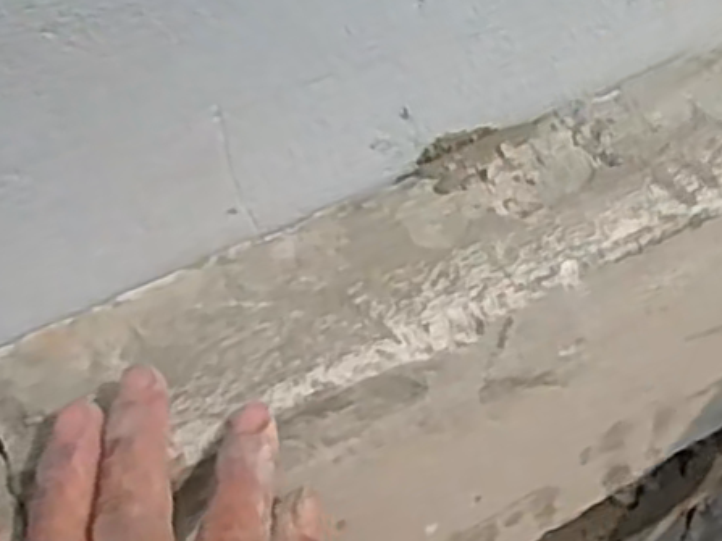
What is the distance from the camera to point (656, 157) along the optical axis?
0.376 m

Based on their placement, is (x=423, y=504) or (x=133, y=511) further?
(x=423, y=504)

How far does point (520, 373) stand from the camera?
14.78 inches

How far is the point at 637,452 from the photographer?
1.586ft

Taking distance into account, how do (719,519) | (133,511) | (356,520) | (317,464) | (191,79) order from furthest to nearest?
(719,519)
(356,520)
(317,464)
(191,79)
(133,511)

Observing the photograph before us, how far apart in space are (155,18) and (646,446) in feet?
1.041

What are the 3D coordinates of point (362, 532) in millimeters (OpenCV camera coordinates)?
(2, 103, 406)

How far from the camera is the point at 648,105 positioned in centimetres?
39.8

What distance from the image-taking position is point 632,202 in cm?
36.3

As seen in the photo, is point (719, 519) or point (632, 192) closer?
point (632, 192)

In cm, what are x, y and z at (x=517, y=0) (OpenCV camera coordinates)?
(5.9, -10.2, 36.1)

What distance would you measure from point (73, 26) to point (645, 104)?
0.746 ft

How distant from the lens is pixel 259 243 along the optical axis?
372 millimetres

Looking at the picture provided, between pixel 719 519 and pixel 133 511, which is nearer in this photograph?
pixel 133 511

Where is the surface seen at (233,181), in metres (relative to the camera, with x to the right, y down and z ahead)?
(-0.044, -0.032, 0.359)

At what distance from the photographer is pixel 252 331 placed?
34.4cm

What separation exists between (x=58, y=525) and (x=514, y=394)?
0.555 feet

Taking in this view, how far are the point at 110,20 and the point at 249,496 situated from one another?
0.470 ft

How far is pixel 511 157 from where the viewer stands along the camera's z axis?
1.261 feet

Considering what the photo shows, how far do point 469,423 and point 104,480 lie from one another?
0.463 feet

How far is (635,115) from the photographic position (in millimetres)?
393

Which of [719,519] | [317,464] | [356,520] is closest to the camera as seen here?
[317,464]

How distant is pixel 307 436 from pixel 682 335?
0.180 m
